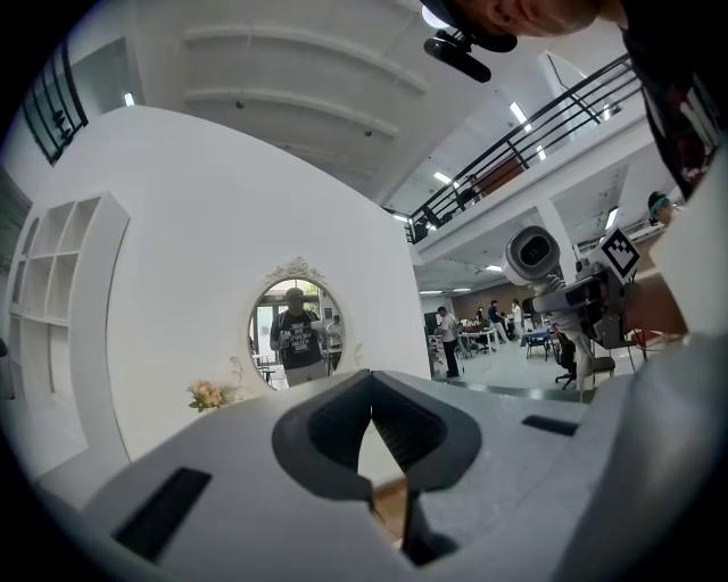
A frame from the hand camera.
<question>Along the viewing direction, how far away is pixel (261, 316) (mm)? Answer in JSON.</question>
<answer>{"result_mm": 693}</answer>
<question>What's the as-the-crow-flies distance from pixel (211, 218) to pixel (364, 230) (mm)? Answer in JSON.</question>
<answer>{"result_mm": 892}</answer>
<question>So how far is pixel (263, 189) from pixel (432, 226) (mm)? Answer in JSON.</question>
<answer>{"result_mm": 3943}</answer>
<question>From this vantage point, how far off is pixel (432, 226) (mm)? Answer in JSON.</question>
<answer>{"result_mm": 3931}</answer>
